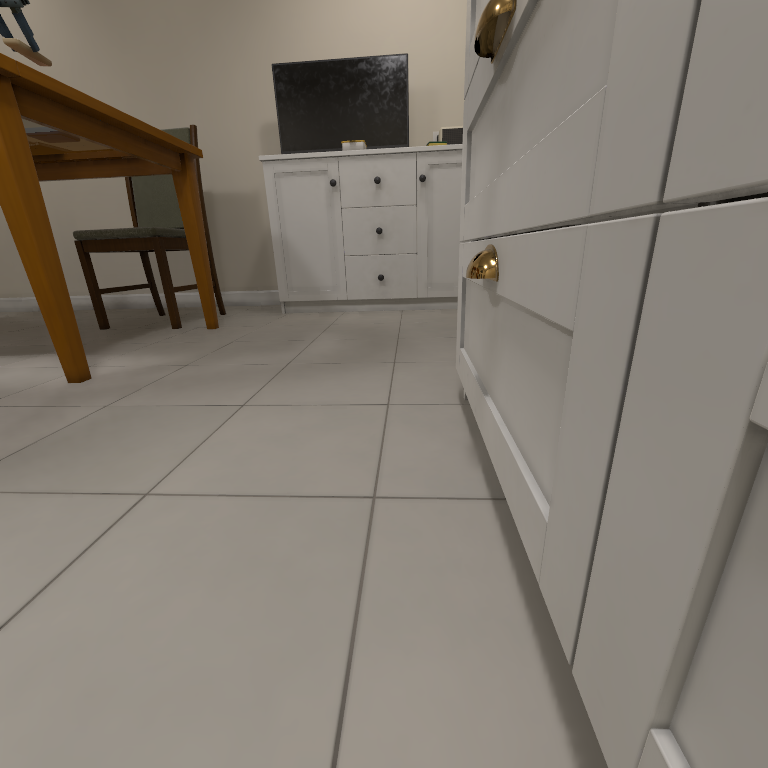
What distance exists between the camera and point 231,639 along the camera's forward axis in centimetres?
33.2

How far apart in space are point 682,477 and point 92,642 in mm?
462

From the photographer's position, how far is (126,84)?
2.212 m

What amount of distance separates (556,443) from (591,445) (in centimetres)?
7.2

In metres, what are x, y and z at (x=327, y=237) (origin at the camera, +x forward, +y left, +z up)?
(2.015, 0.305, 0.790)

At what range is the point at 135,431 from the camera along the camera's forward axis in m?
0.745

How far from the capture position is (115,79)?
220.7 cm

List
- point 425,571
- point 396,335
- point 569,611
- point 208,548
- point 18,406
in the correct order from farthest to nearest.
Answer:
point 396,335
point 18,406
point 208,548
point 425,571
point 569,611

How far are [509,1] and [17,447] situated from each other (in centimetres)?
98.9

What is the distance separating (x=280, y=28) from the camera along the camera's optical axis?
2.072 m

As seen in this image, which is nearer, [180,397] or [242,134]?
[180,397]

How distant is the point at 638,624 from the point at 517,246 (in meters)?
0.289

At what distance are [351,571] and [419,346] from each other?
0.995m

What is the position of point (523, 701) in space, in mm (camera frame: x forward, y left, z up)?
(279, -104, -237)

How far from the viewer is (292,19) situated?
6.741ft

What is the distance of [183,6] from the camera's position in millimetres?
2069

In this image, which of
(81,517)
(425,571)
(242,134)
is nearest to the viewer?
(425,571)

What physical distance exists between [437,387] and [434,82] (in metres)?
2.083

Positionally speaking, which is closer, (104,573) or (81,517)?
(104,573)

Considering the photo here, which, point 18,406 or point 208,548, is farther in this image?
point 18,406

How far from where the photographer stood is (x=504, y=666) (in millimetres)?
303

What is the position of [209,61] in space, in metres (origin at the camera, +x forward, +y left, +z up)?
(2.145, 1.002, 1.851)

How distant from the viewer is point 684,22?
0.427ft
